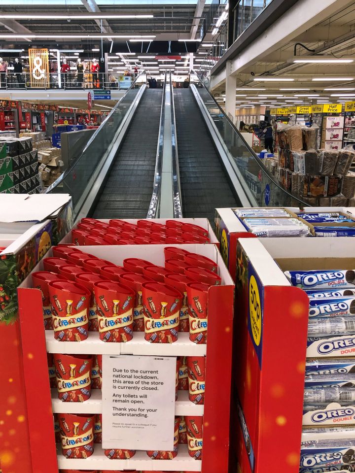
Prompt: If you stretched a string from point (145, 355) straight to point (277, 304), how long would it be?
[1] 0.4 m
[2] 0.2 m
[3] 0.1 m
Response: 1

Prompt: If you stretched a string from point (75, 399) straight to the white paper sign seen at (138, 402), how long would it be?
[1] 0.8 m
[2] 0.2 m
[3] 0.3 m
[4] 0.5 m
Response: 2

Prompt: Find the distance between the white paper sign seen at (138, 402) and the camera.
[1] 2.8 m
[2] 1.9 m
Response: 2

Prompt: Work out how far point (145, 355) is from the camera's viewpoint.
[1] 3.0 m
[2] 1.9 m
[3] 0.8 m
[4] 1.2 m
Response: 2

